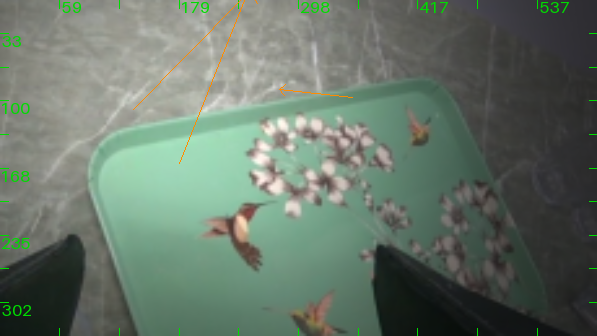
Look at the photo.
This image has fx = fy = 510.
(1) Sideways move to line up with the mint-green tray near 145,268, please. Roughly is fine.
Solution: Left by 3 inches
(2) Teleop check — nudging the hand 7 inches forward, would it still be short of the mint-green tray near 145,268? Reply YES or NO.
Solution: NO
